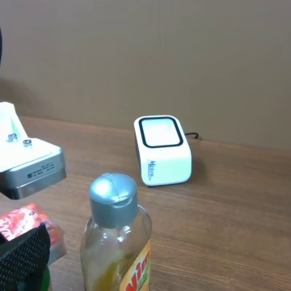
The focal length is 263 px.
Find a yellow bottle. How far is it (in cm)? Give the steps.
Position in the image: (115, 243)
Endpoints: (84, 232), (151, 232)
Size in the image = 151 − 84 = 67 px
Physical size ≈ 4.8 cm
Depth = focal length × physical size ÷ size in the image = 263 × 4.8 ÷ 67 = 18.8 cm
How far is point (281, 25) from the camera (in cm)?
50.2
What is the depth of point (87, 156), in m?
0.547
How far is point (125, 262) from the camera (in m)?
0.180
